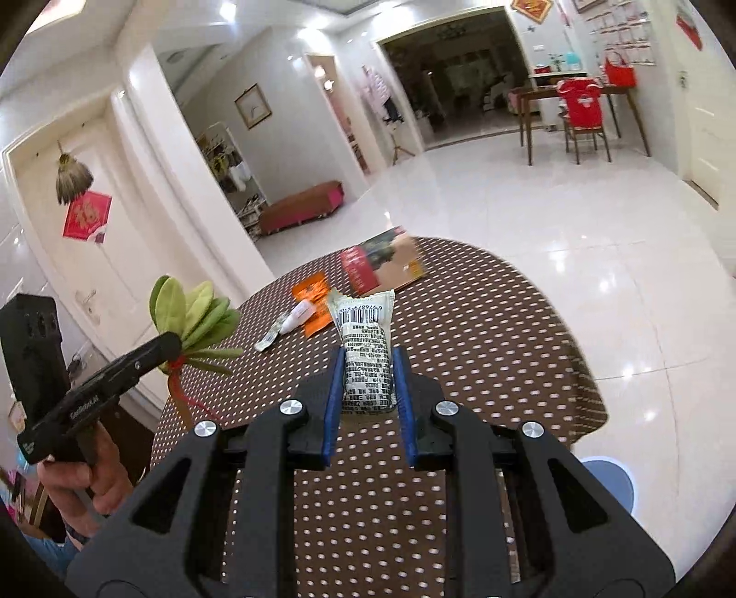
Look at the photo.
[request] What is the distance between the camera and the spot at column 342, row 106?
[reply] 3.60 m
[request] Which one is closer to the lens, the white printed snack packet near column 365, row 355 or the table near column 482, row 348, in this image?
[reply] The white printed snack packet
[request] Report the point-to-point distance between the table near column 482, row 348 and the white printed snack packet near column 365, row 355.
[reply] 0.15 m
